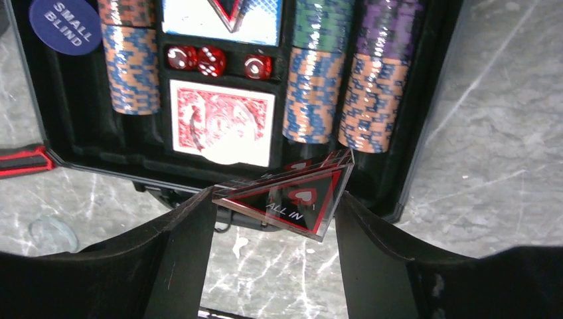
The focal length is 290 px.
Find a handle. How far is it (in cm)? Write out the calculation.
Position in the image: (24, 161)
Opposite edges: (23, 147), (28, 174)
Size in pixels = sqrt((28 - 23)^2 + (174 - 147)^2) = 27 px
True size: about 3.2 cm
Depth = focal length * true size / size in pixels = 290 * 3.2 / 27 = 34.4 cm
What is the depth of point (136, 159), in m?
0.266
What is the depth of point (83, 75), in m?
0.261
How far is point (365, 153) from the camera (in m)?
0.251
